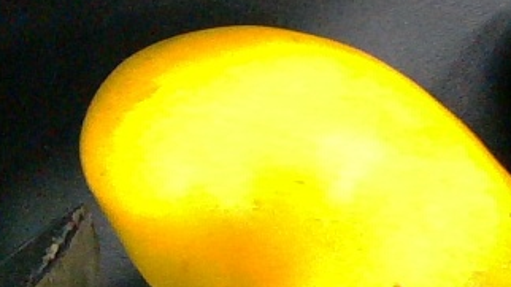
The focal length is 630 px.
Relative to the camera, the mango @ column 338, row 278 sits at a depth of 9 cm.
